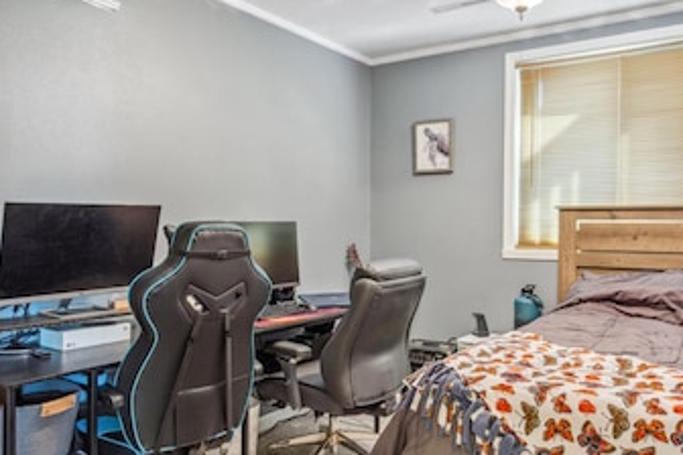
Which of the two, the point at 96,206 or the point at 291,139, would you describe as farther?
the point at 291,139

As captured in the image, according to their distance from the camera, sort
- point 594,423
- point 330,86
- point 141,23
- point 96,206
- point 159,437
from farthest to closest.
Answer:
point 330,86, point 141,23, point 96,206, point 159,437, point 594,423

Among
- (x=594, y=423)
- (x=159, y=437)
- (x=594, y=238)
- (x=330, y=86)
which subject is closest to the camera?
(x=594, y=423)

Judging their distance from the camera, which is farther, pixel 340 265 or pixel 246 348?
pixel 340 265

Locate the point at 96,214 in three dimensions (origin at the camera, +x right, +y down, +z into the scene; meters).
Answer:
(-1.04, -0.06, 2.54)

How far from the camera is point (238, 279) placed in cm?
220

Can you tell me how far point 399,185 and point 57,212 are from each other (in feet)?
9.59

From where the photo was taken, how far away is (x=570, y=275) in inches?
152

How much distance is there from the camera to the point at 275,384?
113 inches

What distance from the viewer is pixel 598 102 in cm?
407

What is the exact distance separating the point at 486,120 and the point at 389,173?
88 cm

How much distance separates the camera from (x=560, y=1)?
3662mm

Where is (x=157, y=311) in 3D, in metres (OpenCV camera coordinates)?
(-0.61, 0.28, 1.99)

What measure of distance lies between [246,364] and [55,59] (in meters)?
1.61

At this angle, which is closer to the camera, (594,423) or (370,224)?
(594,423)

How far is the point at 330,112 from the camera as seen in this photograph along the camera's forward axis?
4.47m

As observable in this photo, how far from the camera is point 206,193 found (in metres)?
3.42

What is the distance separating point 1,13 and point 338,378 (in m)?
2.10

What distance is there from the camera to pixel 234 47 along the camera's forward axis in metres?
3.60

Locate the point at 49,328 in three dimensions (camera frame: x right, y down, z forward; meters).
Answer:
(-1.10, 0.38, 2.27)

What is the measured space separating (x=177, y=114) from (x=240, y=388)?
5.29 ft

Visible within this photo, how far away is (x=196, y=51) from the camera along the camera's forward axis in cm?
335

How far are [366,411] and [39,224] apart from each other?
162 centimetres
